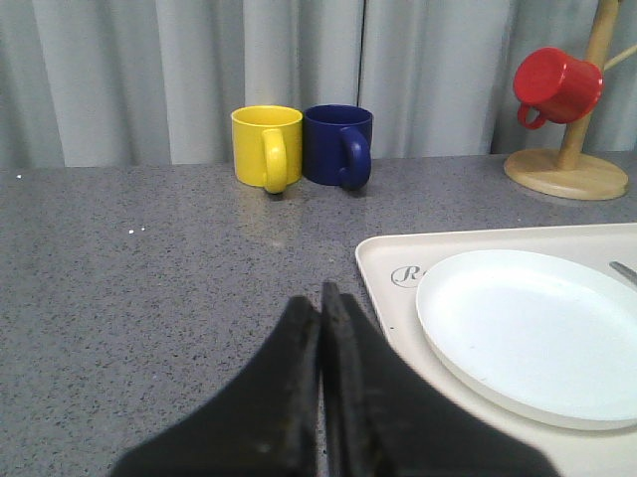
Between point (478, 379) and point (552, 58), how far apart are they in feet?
1.26

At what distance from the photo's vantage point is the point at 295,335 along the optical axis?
97mm

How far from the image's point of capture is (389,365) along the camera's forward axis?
0.274ft

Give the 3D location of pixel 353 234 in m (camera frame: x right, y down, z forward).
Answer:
(0.036, 0.019, 0.511)

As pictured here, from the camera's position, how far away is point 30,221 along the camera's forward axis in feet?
1.72

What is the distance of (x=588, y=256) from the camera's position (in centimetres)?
47.7

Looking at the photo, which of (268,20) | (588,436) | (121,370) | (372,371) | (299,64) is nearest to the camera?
(372,371)

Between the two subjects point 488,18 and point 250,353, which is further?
point 488,18

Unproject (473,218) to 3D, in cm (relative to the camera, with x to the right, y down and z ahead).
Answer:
(17.2, 0.2, 54.7)

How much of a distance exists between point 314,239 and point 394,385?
0.42 metres

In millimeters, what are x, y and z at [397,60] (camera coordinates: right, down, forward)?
(102, -205, 641)

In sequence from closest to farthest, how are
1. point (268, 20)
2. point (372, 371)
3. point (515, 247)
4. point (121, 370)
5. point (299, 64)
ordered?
point (372, 371), point (121, 370), point (515, 247), point (268, 20), point (299, 64)

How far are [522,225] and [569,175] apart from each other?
0.15 meters

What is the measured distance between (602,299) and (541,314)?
53mm

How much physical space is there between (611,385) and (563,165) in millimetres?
379

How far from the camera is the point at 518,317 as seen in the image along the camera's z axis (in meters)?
0.39

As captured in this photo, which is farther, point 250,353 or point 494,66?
point 494,66

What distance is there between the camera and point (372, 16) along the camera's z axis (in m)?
0.60

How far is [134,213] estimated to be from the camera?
54.3 cm

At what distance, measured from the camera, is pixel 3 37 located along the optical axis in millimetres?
604

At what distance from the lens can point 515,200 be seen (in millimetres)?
589

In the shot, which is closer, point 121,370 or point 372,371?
point 372,371

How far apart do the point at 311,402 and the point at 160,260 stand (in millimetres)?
403
